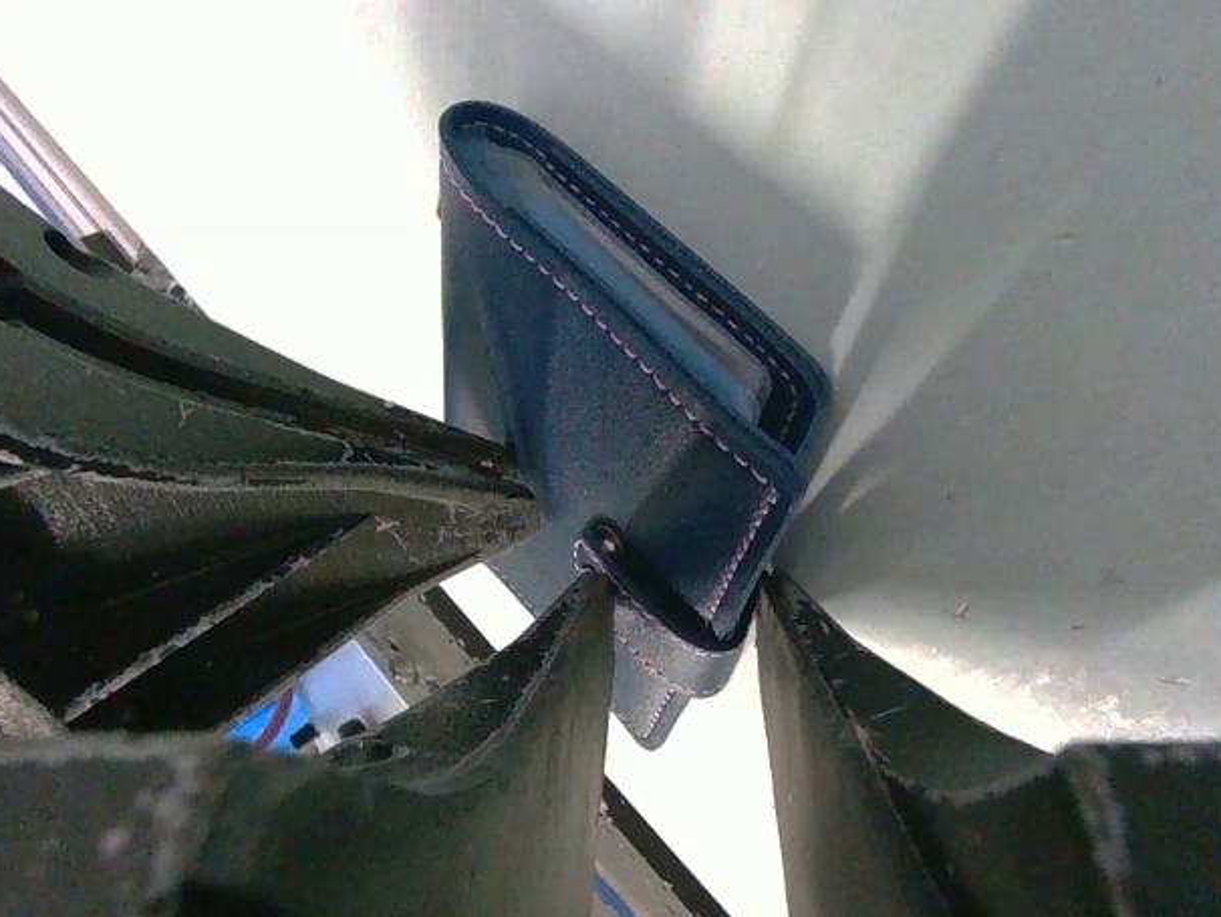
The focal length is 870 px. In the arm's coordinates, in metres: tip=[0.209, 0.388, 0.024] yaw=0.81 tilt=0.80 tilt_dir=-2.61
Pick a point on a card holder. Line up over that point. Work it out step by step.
Card holder: pixel (641, 383)
Where the gripper would land: (684, 587)
Gap right in the image ≈ -0.001 m
Gap up in the image ≈ 0.043 m
Image right, in the arm's axes = (cos(yaw), sin(yaw)) = (cos(0.81), sin(0.81)) = (0.689, 0.724)
Image up, in the arm's axes = (-sin(yaw), cos(yaw)) = (-0.724, 0.689)
Move = gap right × image right + gap up × image up = -0.001 × (0.689, 0.724) + 0.043 × (-0.724, 0.689) = (-0.032, 0.029) m
Target = tip + move = (0.209, 0.388) + (-0.032, 0.029) = (0.177, 0.417) m
Length of the move = √((-0.032)² + 0.029²) = 0.043 m
Lined up to begin with (within 0.02 m)? 0.043 ≥ 0.02, so no
